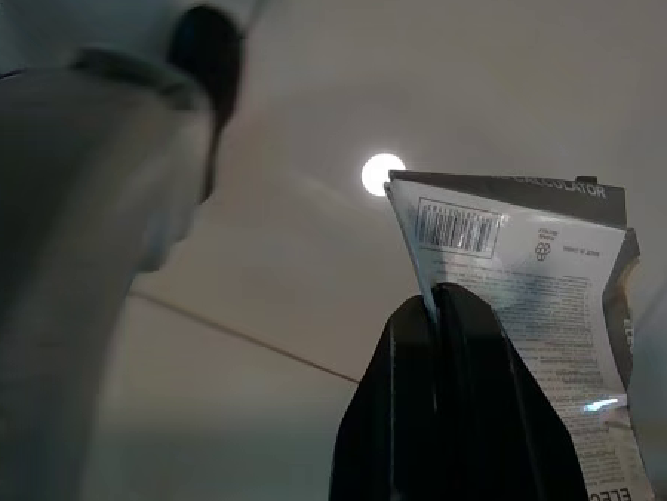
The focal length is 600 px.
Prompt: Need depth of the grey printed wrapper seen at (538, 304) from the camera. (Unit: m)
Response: 0.143 m

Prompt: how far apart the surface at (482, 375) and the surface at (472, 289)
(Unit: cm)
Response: 5.7 cm

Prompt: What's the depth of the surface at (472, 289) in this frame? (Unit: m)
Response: 0.135 m

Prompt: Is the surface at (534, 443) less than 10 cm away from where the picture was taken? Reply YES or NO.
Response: YES

